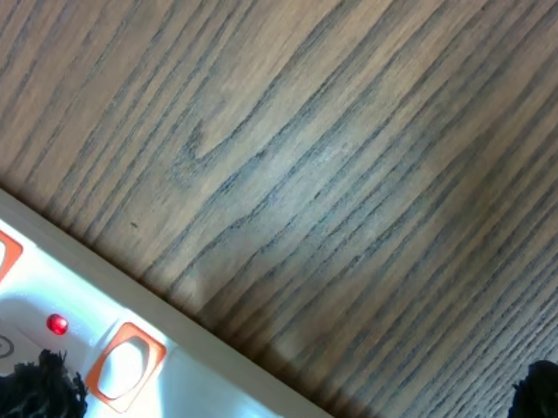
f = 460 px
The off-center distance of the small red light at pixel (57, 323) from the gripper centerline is 7.1 centimetres left.
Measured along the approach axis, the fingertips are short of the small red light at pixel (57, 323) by 3.4 centimetres.
